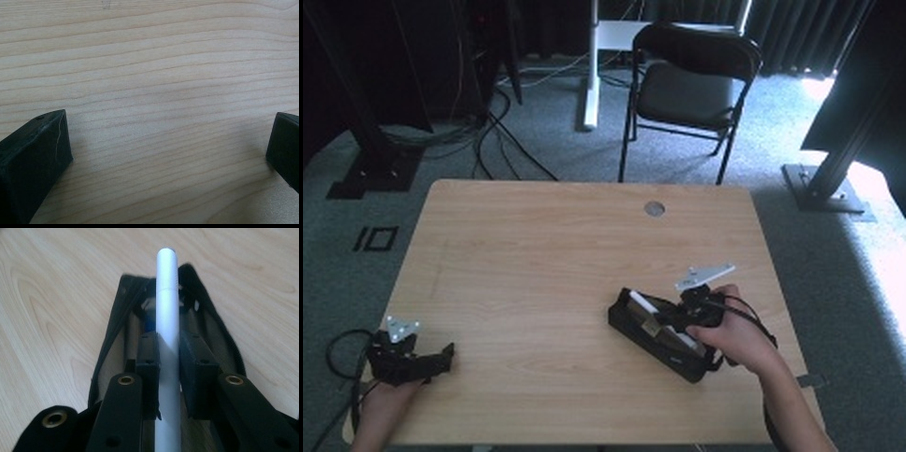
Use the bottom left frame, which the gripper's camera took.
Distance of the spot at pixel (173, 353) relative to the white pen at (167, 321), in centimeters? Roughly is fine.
2 centimeters
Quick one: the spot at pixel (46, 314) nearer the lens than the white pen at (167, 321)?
nope
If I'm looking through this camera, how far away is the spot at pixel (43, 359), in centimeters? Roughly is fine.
22 centimeters
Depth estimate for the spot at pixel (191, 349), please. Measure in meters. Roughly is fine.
0.09 meters
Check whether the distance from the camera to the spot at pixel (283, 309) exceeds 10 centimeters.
yep
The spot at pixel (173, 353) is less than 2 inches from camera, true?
nope
